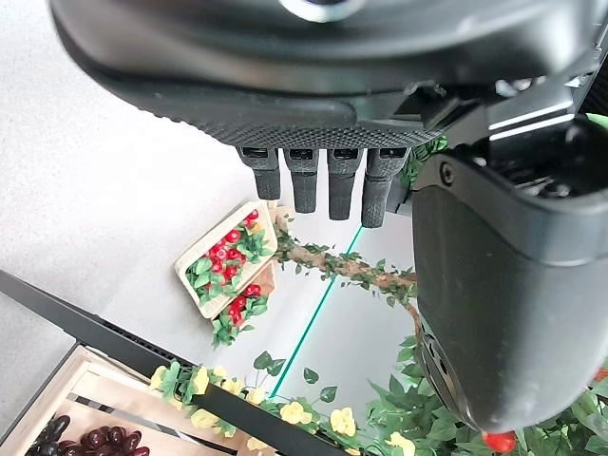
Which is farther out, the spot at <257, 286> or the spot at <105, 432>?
The spot at <257, 286>
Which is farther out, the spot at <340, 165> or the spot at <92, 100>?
The spot at <92, 100>
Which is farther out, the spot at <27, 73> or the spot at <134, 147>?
The spot at <134, 147>
